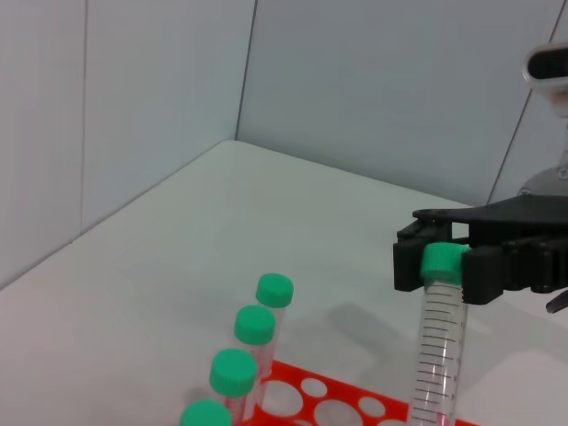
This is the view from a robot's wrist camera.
Check which of point (492, 74) and point (220, 255) is farther from the camera. Answer in a sentence.
Answer: Comparing point (220, 255) and point (492, 74), the more distant object is point (492, 74).
Looking at this photo, is point (279, 313) or point (137, 365) farther from where the picture was taken? Answer in a sentence.
Answer: Between point (279, 313) and point (137, 365), the one lying at greater depth is point (137, 365).
How much extra depth does point (156, 49) have over point (241, 374)? Answer in a sentence.
Answer: Depth-wise, point (156, 49) exceeds point (241, 374) by 30.2 centimeters.
Give me the range from the camera to point (384, 167). Answer in a sentence.
Answer: The distance between the camera and point (384, 167) comes out to 81.9 centimeters.
